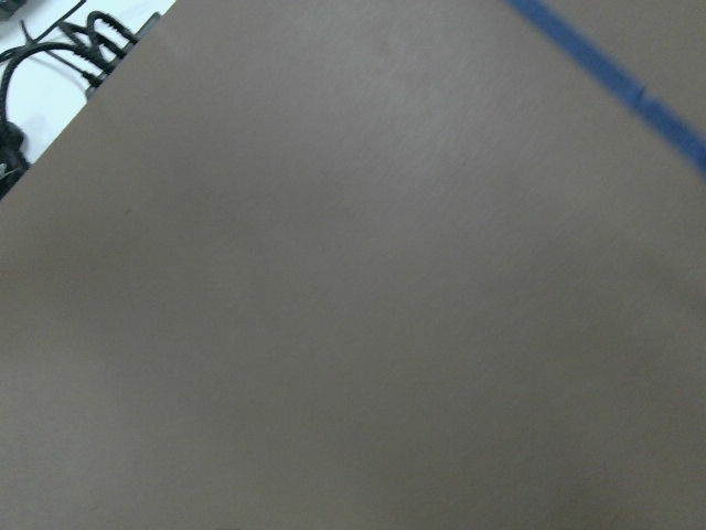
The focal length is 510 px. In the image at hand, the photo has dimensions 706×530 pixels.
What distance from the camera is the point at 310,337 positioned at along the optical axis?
0.806ft

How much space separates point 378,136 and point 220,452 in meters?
0.175

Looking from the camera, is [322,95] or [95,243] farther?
[95,243]

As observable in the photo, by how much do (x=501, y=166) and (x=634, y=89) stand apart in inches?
2.41

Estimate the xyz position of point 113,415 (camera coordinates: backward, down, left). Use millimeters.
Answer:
(-278, 83, 132)

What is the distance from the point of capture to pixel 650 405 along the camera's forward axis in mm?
197

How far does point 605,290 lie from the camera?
20.7 cm

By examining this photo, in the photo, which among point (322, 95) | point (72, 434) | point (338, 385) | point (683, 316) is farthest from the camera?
point (72, 434)

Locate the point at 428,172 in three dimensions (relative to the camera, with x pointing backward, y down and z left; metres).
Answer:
(-0.238, -0.042, -0.035)

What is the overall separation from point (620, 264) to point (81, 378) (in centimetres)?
28.3

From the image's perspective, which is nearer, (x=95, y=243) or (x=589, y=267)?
(x=589, y=267)

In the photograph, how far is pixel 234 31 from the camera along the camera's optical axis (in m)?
0.285

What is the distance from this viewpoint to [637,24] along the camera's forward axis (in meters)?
0.215

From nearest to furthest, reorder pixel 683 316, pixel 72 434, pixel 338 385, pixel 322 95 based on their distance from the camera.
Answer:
pixel 683 316
pixel 338 385
pixel 322 95
pixel 72 434

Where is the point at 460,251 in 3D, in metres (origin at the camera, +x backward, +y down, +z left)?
(-0.229, -0.005, -0.048)

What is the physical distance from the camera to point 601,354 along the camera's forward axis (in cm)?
20.5

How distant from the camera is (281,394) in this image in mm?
247

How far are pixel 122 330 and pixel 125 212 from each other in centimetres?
6.8

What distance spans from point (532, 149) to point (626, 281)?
6.8 centimetres

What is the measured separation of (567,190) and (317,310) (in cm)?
12.5

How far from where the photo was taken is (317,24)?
26.8cm

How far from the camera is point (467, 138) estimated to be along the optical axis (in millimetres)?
234

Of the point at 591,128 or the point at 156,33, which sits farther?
the point at 156,33
